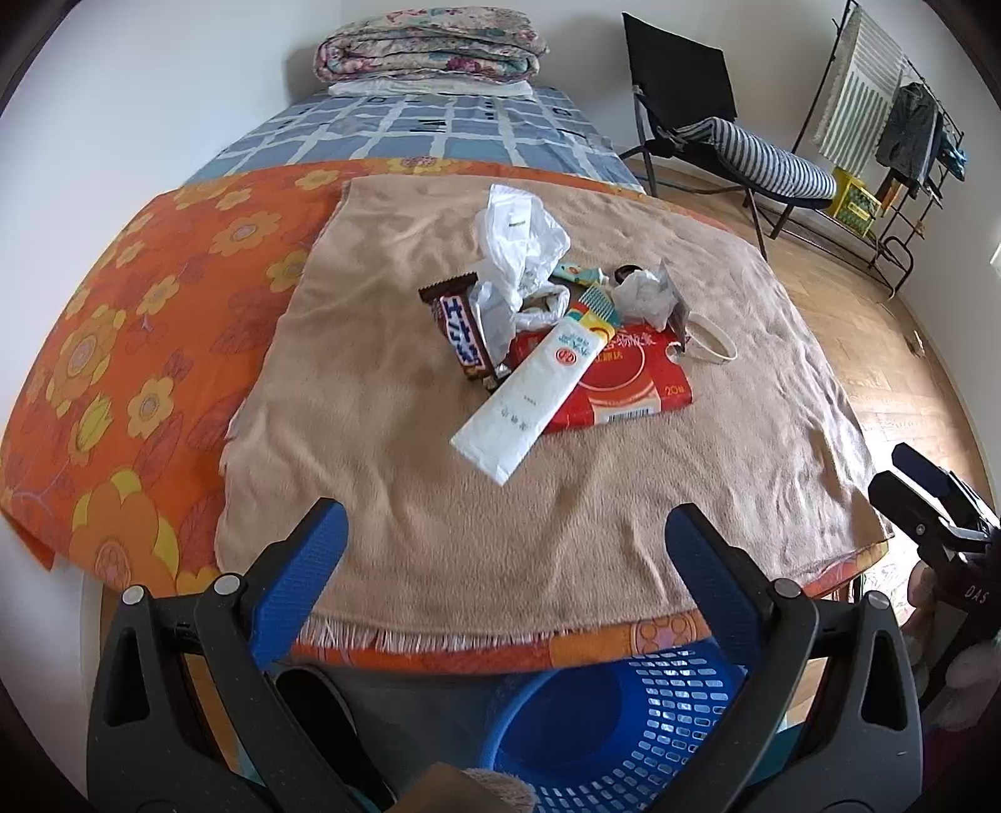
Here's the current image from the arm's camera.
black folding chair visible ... 1
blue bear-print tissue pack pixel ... Blue bear-print tissue pack not visible
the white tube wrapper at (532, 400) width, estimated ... 3.8 cm
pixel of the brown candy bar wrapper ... (463, 331)
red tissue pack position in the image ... (625, 381)
